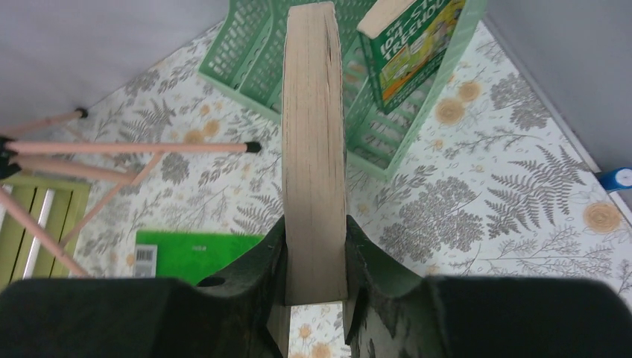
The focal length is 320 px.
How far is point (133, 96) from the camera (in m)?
0.61
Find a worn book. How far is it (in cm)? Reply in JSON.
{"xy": [407, 26], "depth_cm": 32.5}
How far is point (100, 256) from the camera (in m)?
0.58
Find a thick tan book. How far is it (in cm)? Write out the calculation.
Location: (312, 124)
Endpoints: (282, 154), (344, 153)
Span in pixels = sqrt((344 - 282)^2 + (154 - 153)^2) = 62 px
Physical span: about 2.4 cm
Depth = focal length * physical span / span in pixels = 320 * 2.4 / 62 = 12.4 cm
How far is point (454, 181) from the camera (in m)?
0.46
